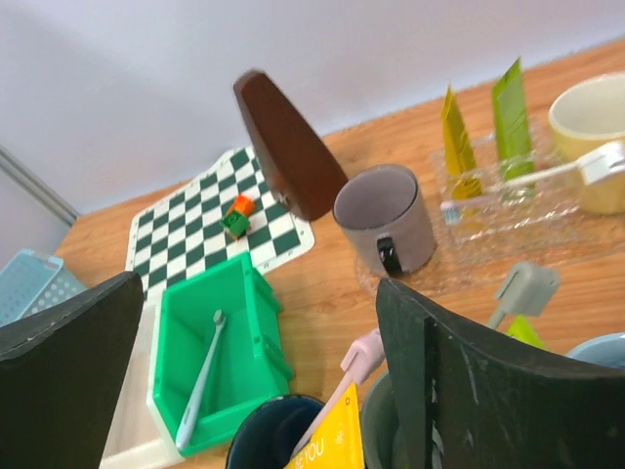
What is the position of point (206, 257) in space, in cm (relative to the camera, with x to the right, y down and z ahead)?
(-16.4, 3.5, 63.4)

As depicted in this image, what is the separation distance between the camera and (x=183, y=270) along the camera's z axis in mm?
638

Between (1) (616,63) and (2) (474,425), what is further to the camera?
(1) (616,63)

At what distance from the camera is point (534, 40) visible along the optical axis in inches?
23.57

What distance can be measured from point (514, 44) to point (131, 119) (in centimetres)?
64.5

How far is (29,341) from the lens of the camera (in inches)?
3.08

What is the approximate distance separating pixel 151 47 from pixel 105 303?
2.189 feet

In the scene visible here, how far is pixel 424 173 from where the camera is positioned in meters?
0.56

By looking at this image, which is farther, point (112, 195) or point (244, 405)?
point (112, 195)

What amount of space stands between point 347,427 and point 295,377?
214 millimetres

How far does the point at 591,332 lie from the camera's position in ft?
1.16

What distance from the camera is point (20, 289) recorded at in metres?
0.77

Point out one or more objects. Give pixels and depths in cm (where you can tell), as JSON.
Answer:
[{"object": "loose toothbrush", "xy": [202, 376], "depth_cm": 43.5}, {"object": "grey toothbrush", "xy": [527, 288], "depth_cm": 22.4}, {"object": "dark blue mug", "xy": [279, 435], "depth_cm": 30.6}, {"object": "grey-green mug", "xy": [372, 415], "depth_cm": 27.4}, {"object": "clear tray", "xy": [548, 230]}, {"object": "yellow tube", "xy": [331, 440], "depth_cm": 24.0}]

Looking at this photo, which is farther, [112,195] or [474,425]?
[112,195]

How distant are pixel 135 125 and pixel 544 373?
83.4 centimetres

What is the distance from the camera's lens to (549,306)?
381 millimetres

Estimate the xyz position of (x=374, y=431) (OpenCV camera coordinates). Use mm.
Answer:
(39, 127, 274)

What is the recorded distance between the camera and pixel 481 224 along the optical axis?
14.97 inches
